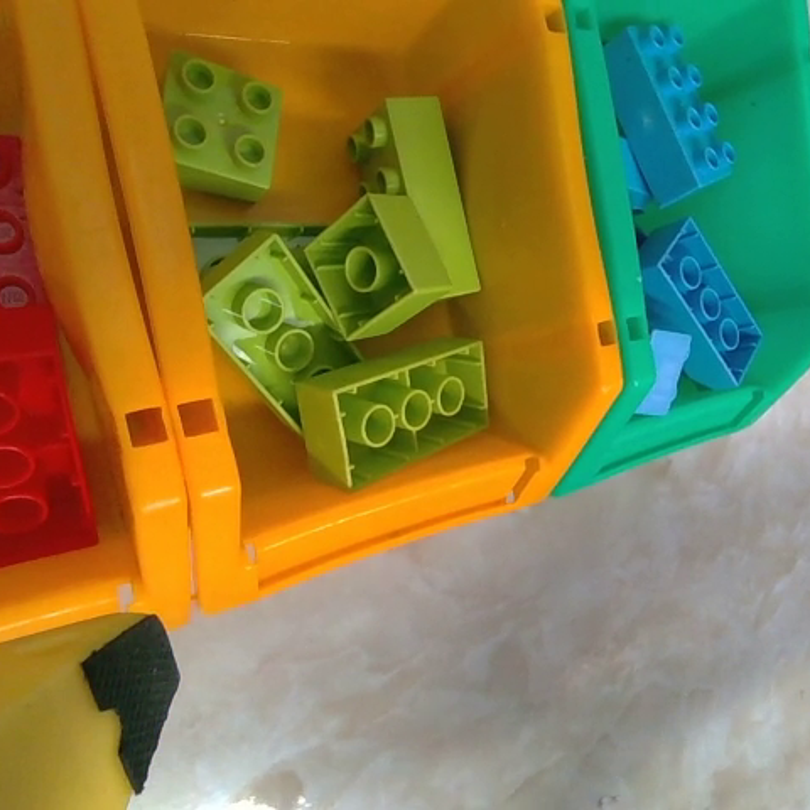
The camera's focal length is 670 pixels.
Suppose the image were accidentally flipped top-to-bottom. On which side of centre would the blue brick at pixel 672,346 then be, right or left?
Answer: right
To close the horizontal gap between the red lego at pixel 0,274 and the gripper by moving only the red lego at pixel 0,274, should it be shifted left or right?
Answer: right
To bring the blue lego at pixel 691,294 and the gripper together by moving only the gripper, which way should it go in the camera view: left or right?
Answer: right
If a tool sits on the left side of the blue lego at pixel 691,294 in the camera's view and pushes it sideways, will the blue lego at pixel 691,294 move away from the gripper?
Answer: yes
Trimming one side off the image so that the red lego at pixel 0,274 is cut out, which side goes, the right or left?
Answer: left
If someone wrongly assumed the blue brick at pixel 672,346 and the red lego at pixel 0,274 were equally far from the camera, would they underestimate or overestimate how big the blue brick at pixel 672,346 is compared with the red lego at pixel 0,274?
Answer: underestimate
